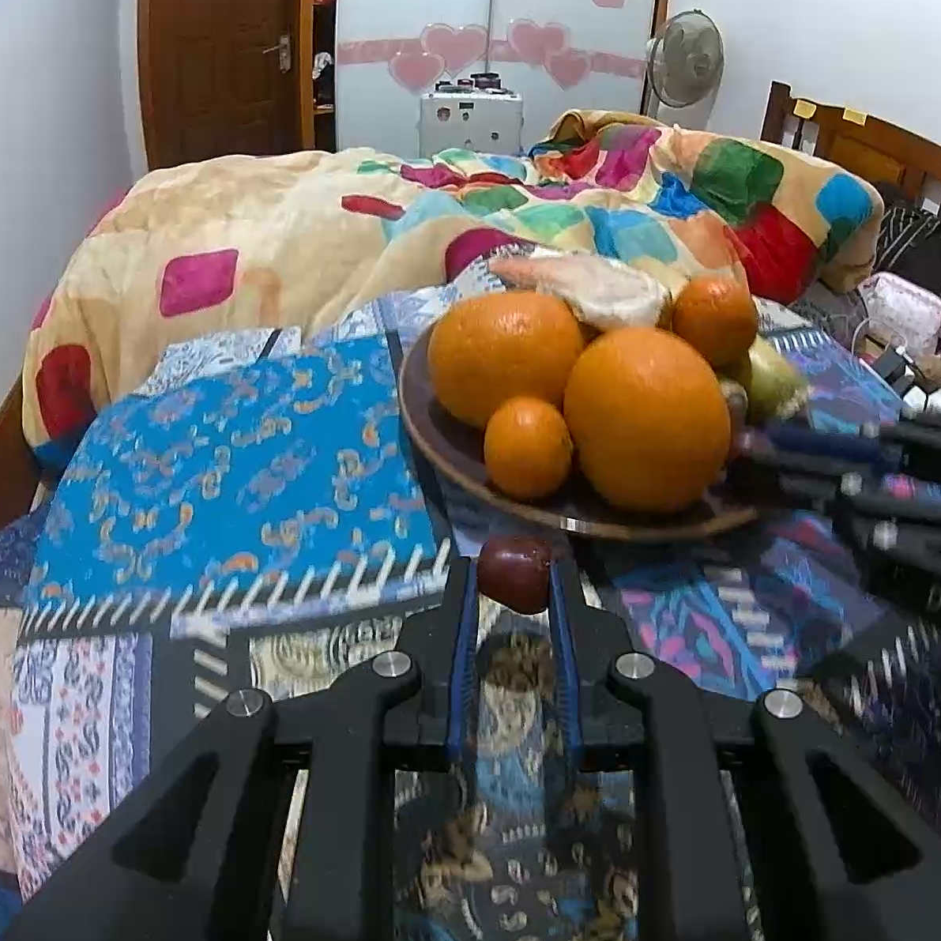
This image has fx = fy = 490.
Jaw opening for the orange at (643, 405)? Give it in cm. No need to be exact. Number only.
5
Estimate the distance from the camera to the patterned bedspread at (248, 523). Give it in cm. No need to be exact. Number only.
17
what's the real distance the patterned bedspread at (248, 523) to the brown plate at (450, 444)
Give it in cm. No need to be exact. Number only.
9
